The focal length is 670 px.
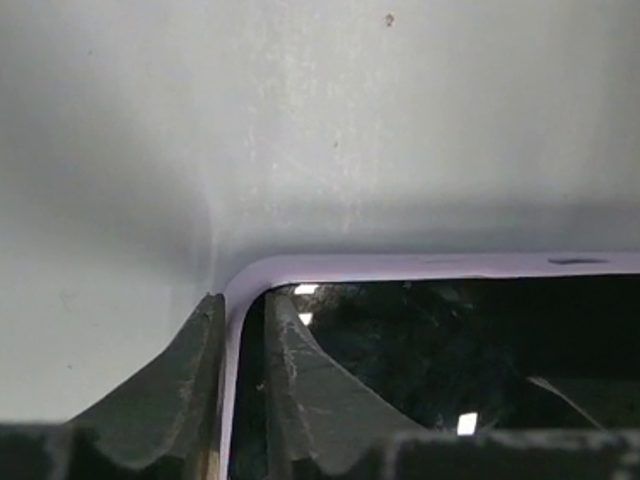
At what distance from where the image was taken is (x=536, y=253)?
0.188 meters

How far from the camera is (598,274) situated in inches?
7.29

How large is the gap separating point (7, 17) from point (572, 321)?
157 millimetres

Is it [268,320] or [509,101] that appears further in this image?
[509,101]

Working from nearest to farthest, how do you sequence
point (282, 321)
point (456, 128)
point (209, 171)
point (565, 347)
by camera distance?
point (282, 321), point (209, 171), point (456, 128), point (565, 347)

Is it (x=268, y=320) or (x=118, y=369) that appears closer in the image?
(x=268, y=320)

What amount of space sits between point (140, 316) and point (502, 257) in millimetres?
95

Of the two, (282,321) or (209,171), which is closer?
(282,321)

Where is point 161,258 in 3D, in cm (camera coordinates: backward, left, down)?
(-14.8, 3.6, 0.4)

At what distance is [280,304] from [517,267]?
2.82 inches

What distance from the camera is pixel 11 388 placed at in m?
0.144

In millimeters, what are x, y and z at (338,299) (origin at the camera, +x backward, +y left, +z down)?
(-156, -4, 14)

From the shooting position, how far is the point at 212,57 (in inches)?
5.47

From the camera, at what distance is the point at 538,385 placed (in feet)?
0.623

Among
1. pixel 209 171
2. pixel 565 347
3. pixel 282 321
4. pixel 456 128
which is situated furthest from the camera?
pixel 565 347

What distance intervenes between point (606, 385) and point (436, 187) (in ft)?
0.272

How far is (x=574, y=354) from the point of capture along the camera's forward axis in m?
0.191

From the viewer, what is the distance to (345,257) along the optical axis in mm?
164

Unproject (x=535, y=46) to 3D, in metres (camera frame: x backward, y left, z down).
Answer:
(-0.168, -0.052, -0.047)

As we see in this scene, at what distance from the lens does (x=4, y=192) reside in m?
0.131

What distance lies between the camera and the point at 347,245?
16.5 centimetres

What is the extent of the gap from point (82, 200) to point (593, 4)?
0.431ft

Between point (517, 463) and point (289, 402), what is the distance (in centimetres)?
5.6
